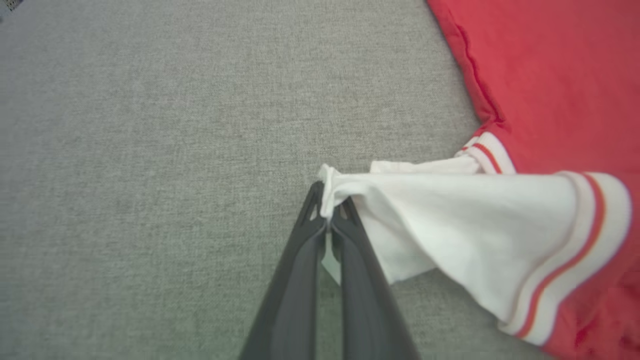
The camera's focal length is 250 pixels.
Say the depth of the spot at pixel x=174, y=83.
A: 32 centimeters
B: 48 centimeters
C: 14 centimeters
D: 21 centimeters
C: 14 centimeters
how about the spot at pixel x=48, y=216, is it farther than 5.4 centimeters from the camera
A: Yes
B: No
A: Yes
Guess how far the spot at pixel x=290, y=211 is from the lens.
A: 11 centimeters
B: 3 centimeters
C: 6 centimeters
A: 11 centimeters
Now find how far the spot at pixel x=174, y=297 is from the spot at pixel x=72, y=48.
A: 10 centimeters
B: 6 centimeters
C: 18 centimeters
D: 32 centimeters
C: 18 centimeters
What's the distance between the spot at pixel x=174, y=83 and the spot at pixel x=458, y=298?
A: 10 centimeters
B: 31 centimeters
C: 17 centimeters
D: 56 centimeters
C: 17 centimeters
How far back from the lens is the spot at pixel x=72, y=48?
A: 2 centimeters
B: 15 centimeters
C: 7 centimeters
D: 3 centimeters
B: 15 centimeters
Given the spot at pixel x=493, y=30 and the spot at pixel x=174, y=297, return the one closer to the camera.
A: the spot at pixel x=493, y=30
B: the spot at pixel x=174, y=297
B: the spot at pixel x=174, y=297
